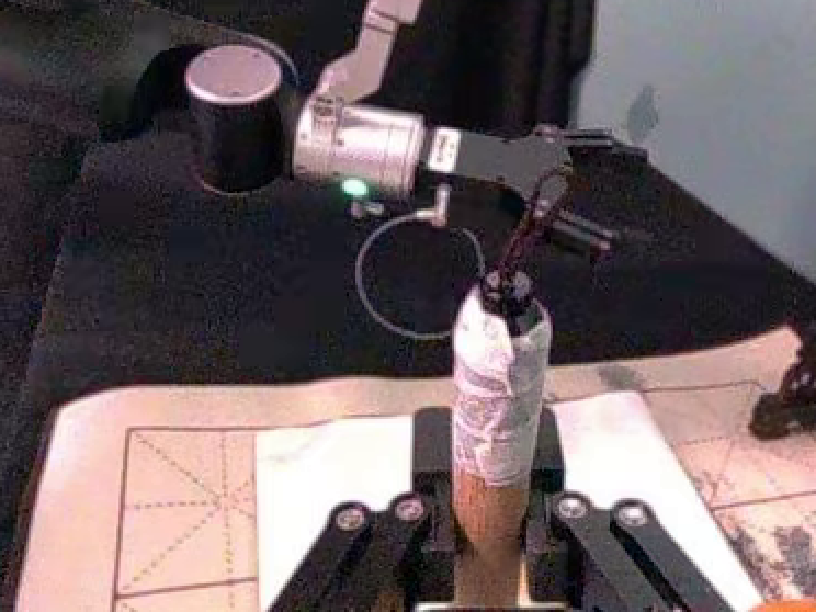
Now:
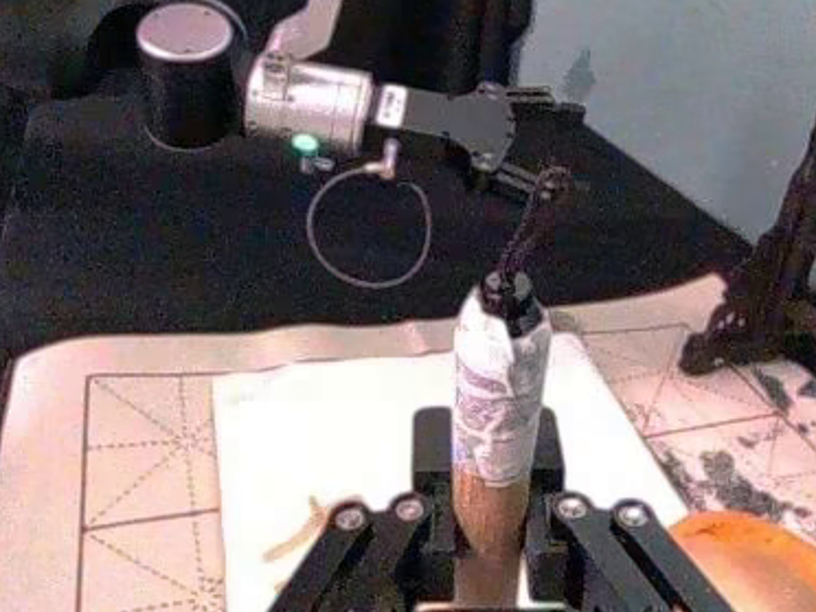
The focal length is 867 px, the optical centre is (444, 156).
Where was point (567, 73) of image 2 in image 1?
[628, 113]
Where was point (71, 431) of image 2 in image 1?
[109, 488]
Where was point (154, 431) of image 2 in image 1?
[194, 490]
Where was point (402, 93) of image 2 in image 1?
[455, 136]
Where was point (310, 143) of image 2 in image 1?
[360, 188]
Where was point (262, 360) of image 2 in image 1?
[307, 415]
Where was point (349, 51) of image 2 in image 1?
[401, 92]
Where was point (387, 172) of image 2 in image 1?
[439, 218]
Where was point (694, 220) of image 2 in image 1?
[764, 267]
